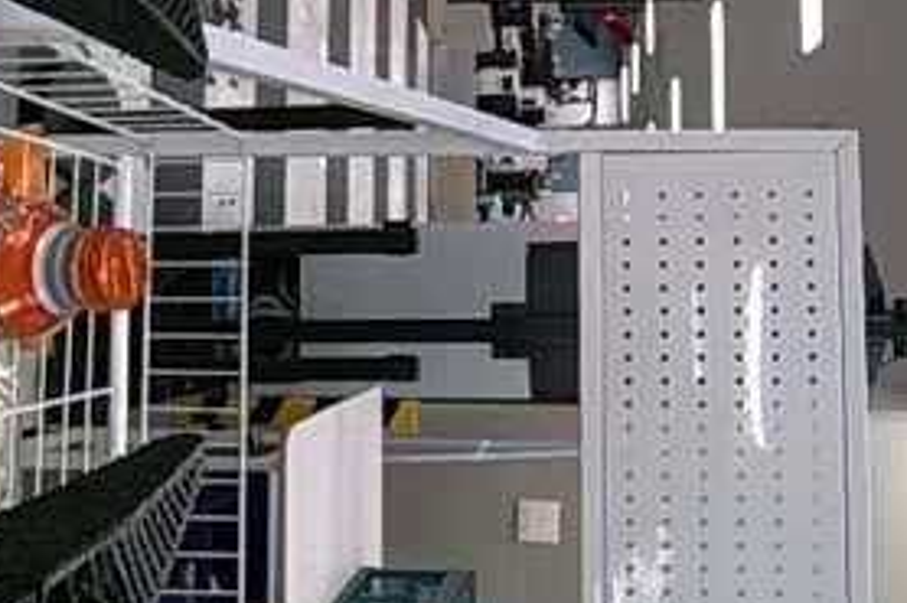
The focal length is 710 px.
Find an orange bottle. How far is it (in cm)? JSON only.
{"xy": [4, 268], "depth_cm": 29.2}
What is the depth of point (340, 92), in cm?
36.1
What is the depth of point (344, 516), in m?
1.42
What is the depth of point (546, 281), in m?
1.46
